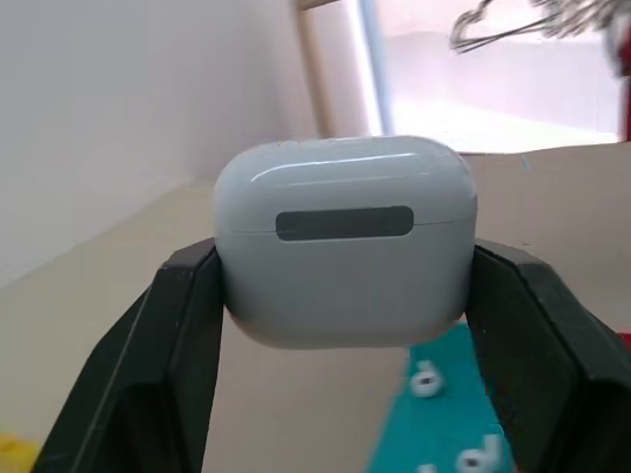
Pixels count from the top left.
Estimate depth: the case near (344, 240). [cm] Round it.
~9 centimeters
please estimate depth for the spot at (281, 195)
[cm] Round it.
~8 centimeters
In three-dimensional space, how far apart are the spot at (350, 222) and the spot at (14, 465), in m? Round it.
~0.25 meters
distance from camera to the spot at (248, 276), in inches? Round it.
~4 inches
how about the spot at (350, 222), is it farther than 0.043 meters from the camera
yes
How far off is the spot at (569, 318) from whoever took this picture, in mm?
~68 millimeters
